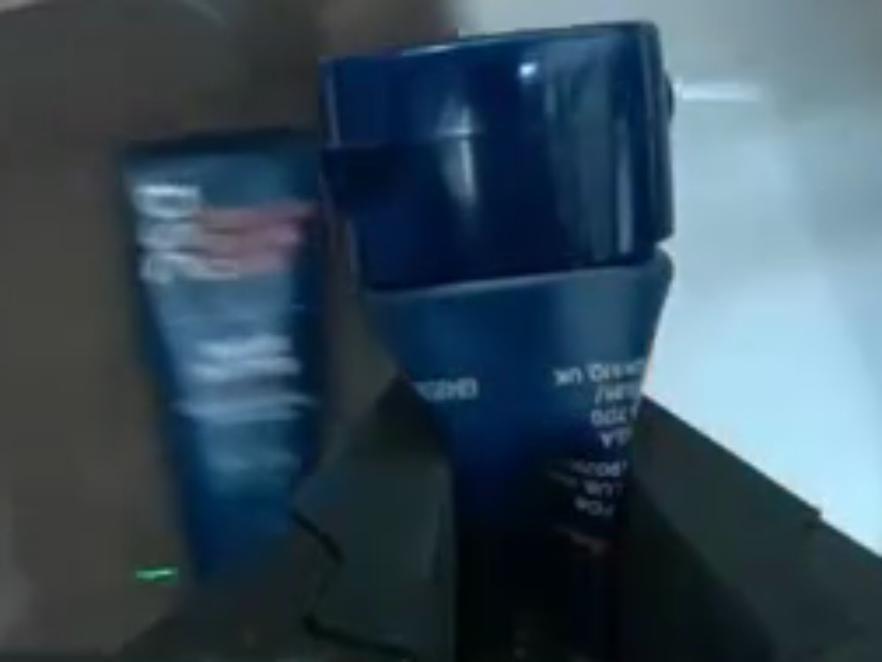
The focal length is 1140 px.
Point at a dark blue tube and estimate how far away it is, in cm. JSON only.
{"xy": [229, 187], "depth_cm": 27.1}
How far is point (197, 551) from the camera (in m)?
0.26
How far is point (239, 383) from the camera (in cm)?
25.4
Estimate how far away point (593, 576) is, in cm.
8.2
